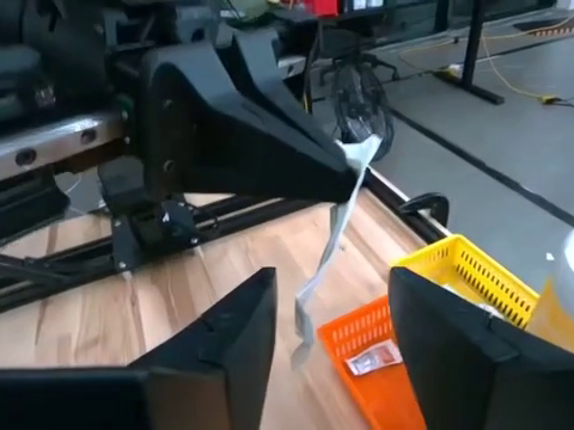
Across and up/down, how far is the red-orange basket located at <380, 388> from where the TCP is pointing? 2.9 inches to the right, then 10.2 inches down.
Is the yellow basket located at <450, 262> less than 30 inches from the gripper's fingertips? Yes.
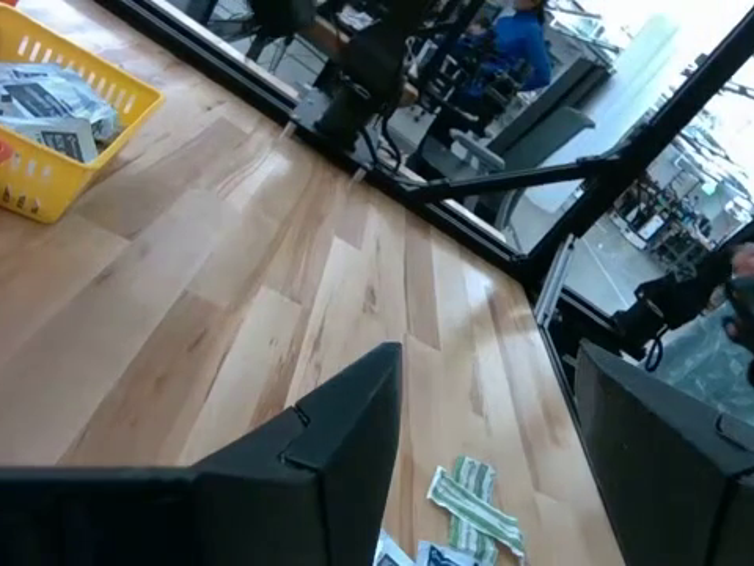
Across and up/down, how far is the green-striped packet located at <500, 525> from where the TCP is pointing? 1.1 inches to the right, then 8.9 inches down.
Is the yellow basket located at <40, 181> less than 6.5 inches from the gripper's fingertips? No.
